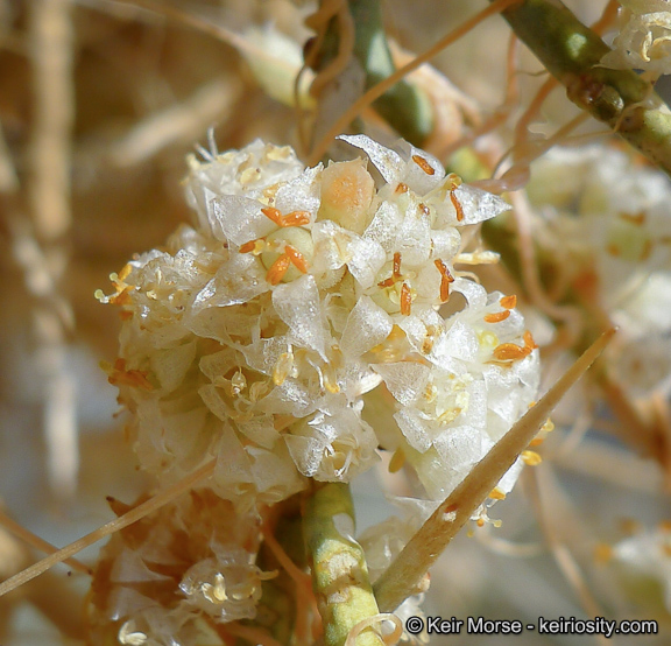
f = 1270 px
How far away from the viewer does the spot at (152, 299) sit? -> 44 millimeters.
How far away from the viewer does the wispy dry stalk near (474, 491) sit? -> 41 millimeters.
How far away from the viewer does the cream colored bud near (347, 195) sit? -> 43 millimeters.
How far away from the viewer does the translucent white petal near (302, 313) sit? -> 42 millimeters.
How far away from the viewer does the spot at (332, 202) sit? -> 43 millimeters.
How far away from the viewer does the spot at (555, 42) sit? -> 46 millimeters.
